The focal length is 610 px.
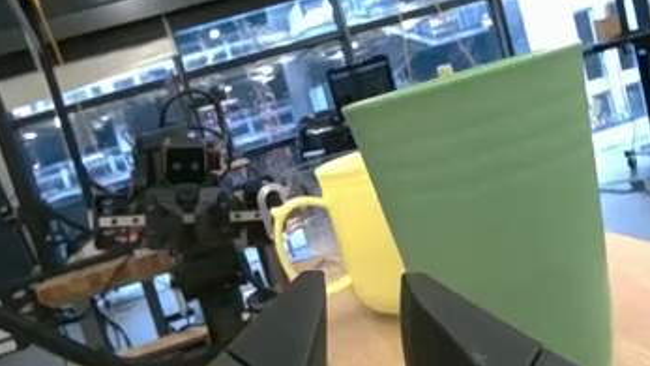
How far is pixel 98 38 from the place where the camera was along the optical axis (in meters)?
4.458

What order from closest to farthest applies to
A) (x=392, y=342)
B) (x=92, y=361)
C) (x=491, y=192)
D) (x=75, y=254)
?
(x=491, y=192) < (x=392, y=342) < (x=92, y=361) < (x=75, y=254)

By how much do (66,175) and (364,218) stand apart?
3866 millimetres

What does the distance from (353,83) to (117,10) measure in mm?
1797

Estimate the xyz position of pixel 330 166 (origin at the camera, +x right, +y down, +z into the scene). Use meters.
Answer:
(0.003, -0.010, 0.356)

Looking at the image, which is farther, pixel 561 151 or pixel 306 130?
pixel 306 130

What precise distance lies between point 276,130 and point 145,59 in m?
1.098

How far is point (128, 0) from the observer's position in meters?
4.421

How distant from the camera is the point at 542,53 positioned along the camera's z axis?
182 millimetres

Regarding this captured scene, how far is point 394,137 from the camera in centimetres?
19.5

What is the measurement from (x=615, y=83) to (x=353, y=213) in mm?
4916

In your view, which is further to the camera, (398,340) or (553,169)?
(398,340)

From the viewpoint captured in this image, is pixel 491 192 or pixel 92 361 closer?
pixel 491 192

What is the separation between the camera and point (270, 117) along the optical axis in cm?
463.4

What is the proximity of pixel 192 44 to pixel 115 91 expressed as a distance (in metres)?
0.664

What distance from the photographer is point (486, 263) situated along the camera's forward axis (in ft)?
0.645

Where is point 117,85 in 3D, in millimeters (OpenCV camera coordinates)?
(-1538, -719, 4497)

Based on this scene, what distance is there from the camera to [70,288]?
165.2 centimetres

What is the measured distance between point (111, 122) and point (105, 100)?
0.169 meters

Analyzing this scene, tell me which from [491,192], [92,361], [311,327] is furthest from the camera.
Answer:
[92,361]

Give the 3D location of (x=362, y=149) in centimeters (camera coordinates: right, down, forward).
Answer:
(1.3, -1.2, 21.2)

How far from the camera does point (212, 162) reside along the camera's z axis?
64.1 cm

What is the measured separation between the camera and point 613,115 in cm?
473.2
